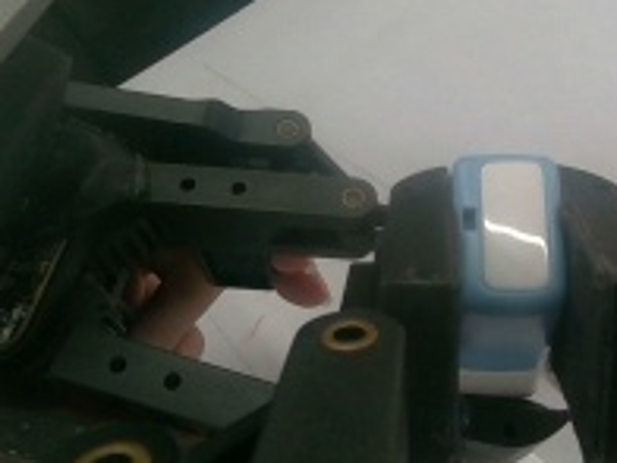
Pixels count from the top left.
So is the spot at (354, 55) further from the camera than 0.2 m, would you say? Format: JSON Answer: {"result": true}
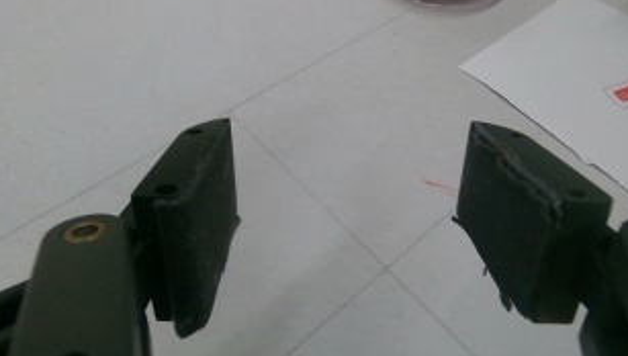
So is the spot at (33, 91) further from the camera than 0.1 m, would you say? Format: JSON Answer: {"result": true}
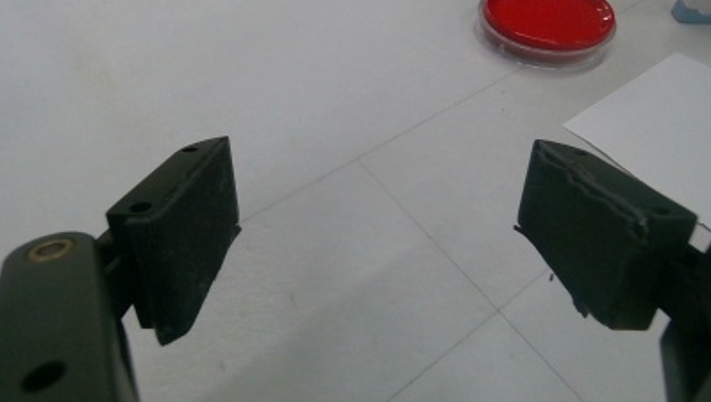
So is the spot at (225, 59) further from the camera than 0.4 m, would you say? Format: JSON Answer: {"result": false}
